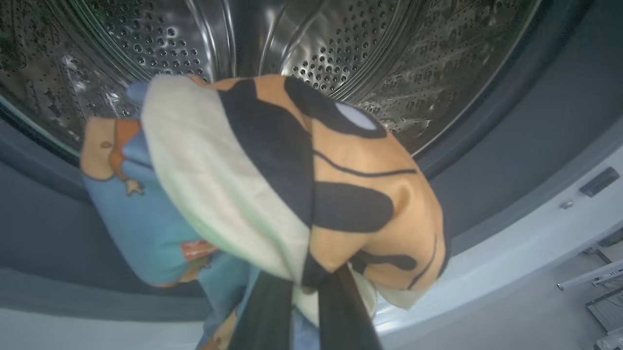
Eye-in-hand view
From the camera's point of view, is the surface at (52, 206) or the grey rubber gasket at (492, 160) farther away?
the grey rubber gasket at (492, 160)
Which is further off, the surface at (479, 137) or the surface at (477, 321)?
the surface at (477, 321)
Of the surface at (515, 184) and the surface at (439, 307), which has the smaller depth?
the surface at (515, 184)
Quick check: how far is the grey rubber gasket at (492, 160) from the surface at (551, 70), in m?
about 0.06 metres
What is the depth value of the surface at (551, 70), in m?
about 0.13 metres
How distant is the surface at (439, 307) from the surface at (515, 184), in m?
about 0.13 metres
